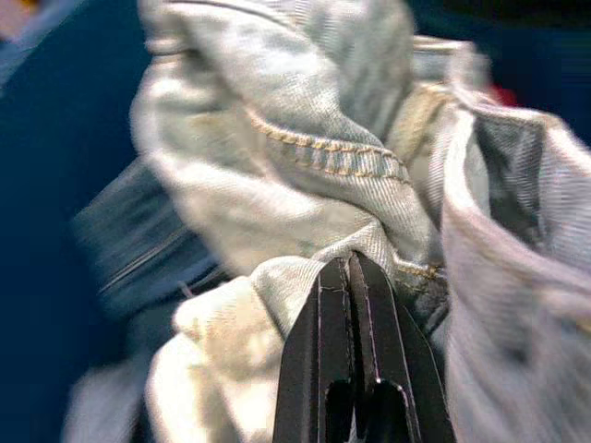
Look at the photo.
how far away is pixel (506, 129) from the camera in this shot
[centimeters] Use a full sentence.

The camera sees pixel (506, 129) at a depth of 9.0cm.

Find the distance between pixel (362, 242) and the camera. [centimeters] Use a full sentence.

Pixel (362, 242) sits 10.6cm from the camera.

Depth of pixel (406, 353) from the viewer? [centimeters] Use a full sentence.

Pixel (406, 353) sits 7.1cm from the camera.

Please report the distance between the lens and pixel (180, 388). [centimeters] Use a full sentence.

Pixel (180, 388) appears at a camera distance of 10.3cm.

